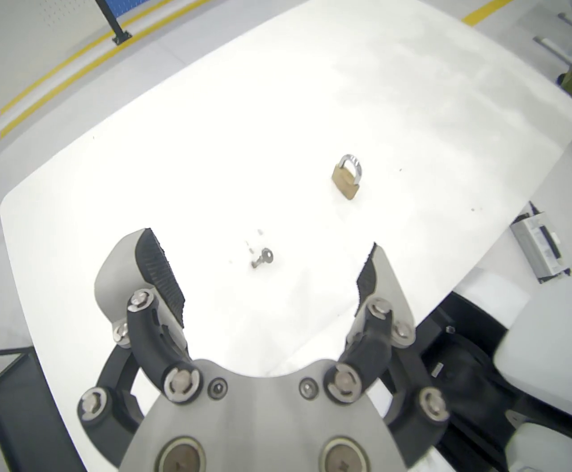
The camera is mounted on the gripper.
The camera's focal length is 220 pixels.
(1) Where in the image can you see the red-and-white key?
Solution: I can't tell, because I don't see any red-and-white key.
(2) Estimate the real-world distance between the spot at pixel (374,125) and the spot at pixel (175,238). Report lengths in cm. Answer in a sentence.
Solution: The Euclidean distance from the spot at pixel (374,125) to the spot at pixel (175,238) measures 35.9 cm.
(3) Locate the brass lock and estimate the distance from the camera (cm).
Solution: (346,178), 28.0 cm
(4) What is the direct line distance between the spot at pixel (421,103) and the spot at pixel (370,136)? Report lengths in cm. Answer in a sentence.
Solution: The spot at pixel (370,136) lies at a distance from the spot at pixel (421,103) of about 11.8 cm.
